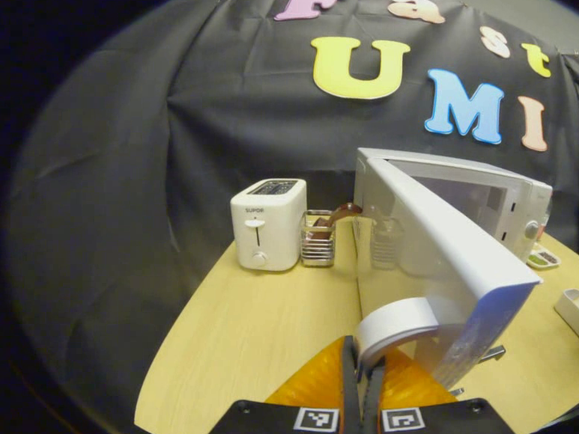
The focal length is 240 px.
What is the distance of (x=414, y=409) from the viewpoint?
5.0 centimetres

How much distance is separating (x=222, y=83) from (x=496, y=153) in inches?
41.57

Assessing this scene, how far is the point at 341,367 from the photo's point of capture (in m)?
0.098

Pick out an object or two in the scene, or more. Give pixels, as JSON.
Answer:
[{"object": "clear ribbed holder", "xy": [317, 238]}]

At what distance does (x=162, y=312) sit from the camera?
2.366 feet

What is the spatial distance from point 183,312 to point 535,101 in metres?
1.485

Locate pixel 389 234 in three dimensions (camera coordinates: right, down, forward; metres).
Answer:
(0.089, 0.017, 0.199)

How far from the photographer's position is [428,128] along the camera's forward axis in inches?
26.44

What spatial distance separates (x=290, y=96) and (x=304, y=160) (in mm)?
250

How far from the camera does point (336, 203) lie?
792 millimetres

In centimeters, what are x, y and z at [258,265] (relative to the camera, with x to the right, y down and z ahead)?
(-6.7, 11.2, 49.2)

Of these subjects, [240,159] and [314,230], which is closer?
[314,230]

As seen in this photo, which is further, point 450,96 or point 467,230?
point 450,96

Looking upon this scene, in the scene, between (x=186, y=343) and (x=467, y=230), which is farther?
(x=186, y=343)

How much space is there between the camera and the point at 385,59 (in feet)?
2.022

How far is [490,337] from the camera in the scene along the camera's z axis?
0.070 meters

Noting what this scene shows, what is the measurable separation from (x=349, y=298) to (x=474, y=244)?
354 millimetres

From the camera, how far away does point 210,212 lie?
84.1cm
